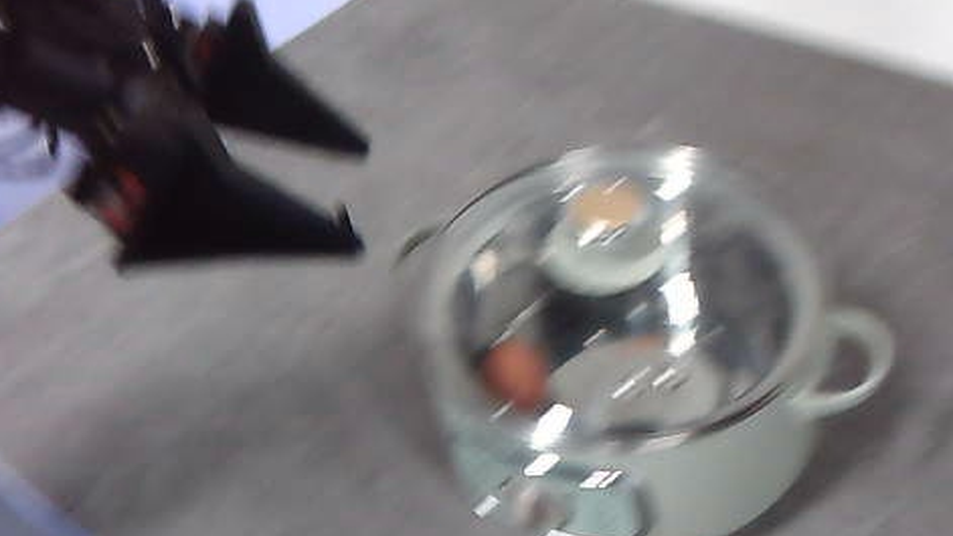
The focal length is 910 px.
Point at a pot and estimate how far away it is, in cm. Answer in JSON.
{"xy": [628, 389], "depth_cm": 62.1}
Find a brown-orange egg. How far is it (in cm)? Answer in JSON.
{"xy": [512, 375], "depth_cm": 61.0}
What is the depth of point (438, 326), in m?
0.53
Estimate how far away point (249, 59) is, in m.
0.44
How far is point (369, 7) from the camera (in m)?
1.01
